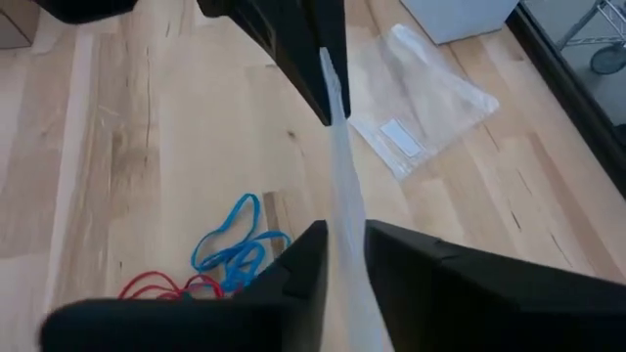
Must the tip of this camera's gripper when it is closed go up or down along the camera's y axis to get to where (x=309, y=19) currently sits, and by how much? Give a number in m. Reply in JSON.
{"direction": "up", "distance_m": 0.076}

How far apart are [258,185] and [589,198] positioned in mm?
332

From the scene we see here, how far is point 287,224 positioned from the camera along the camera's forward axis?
0.924 feet

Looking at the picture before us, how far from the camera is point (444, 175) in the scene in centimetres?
31.6

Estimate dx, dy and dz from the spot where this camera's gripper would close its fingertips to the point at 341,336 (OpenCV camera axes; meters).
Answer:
(0.011, 0.106, 0.137)

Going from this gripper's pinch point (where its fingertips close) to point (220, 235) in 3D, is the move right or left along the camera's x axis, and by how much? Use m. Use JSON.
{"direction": "left", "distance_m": 0.092}

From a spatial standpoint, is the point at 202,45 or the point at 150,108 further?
the point at 202,45

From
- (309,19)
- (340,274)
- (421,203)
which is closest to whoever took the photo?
(309,19)

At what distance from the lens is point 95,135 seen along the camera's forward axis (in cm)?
30.5

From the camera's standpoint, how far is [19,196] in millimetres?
274

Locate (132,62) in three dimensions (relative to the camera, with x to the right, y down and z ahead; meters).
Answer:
(-0.202, -0.128, 0.348)

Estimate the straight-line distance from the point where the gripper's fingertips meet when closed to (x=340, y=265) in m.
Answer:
0.169

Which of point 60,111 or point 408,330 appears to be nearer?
point 408,330

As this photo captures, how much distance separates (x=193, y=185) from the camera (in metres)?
0.291

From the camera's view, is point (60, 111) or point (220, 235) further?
point (60, 111)

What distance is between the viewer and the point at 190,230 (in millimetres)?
273

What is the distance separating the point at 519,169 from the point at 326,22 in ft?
0.998

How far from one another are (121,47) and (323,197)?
0.944 feet

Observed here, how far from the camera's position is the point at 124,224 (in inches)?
10.65

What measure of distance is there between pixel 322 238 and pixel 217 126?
0.859ft

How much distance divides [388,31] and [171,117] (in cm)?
28.0

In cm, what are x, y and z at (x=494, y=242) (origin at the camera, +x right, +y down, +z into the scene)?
(16.6, 6.0, 29.0)

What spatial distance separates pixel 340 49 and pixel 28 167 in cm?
32.2

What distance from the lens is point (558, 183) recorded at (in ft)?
1.060

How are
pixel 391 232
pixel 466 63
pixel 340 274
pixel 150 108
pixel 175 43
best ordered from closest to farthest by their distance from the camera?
pixel 391 232, pixel 340 274, pixel 150 108, pixel 175 43, pixel 466 63

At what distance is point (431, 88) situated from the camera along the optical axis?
36.2 centimetres

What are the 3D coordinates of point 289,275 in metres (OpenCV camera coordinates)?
(-0.005, 0.020, 0.067)
